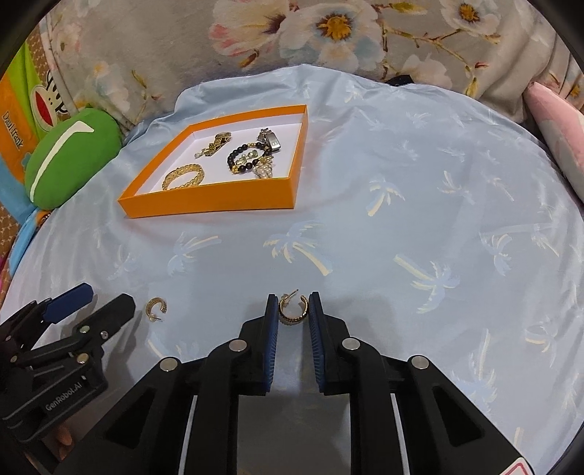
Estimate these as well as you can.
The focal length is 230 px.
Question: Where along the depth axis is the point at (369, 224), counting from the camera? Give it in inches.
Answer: 6.6 inches

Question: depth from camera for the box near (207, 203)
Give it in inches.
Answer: 7.7 inches

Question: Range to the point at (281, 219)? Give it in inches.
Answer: 7.2 inches

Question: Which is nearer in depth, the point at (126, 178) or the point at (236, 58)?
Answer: the point at (126, 178)

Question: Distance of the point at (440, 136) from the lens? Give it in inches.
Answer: 10.4 inches

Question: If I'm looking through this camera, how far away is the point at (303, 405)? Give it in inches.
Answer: 3.6 inches

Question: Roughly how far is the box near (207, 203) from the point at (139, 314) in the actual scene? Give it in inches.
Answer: 4.5 inches

